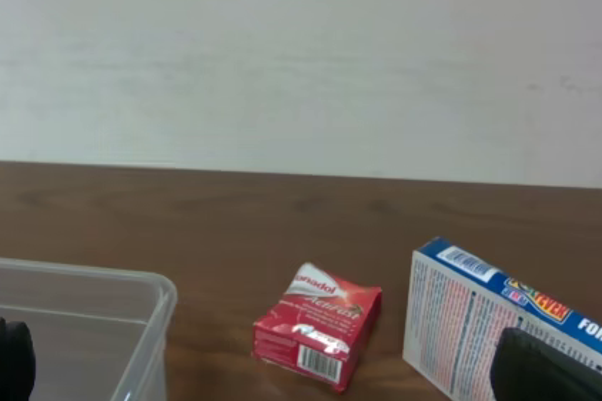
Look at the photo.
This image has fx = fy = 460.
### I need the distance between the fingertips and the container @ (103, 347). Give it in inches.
11

